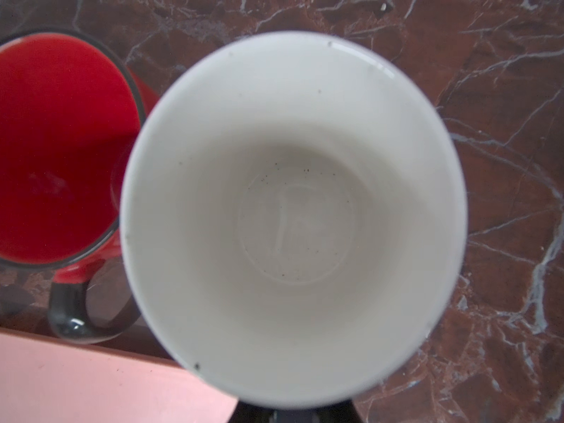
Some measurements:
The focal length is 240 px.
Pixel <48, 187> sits 12.9 centimetres from the camera.
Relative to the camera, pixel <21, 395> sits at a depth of 18.0 centimetres.
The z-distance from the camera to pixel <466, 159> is 16.0 centimetres.
